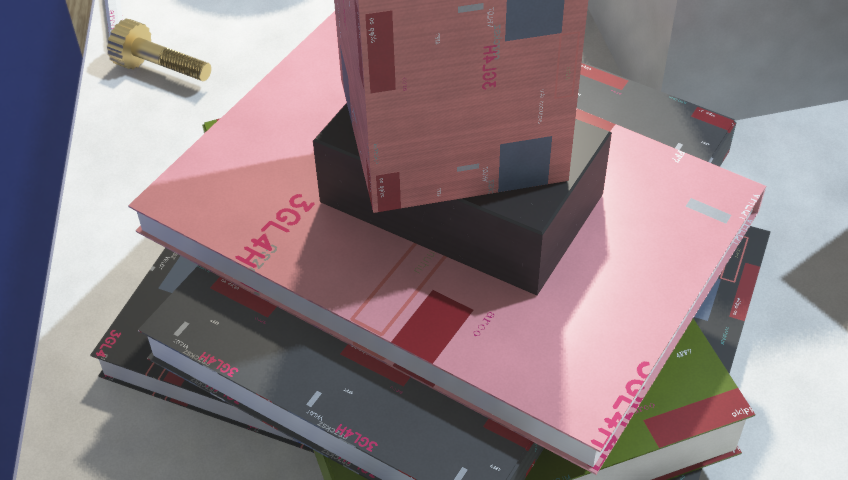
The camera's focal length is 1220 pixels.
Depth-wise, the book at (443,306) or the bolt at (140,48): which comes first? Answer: the book
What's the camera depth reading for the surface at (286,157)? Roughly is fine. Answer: 475mm
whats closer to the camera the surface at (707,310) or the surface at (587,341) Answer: the surface at (587,341)
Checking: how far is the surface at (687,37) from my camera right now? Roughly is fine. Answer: 545mm
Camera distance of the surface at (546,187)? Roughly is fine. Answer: 417mm
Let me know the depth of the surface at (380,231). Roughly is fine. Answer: 450mm
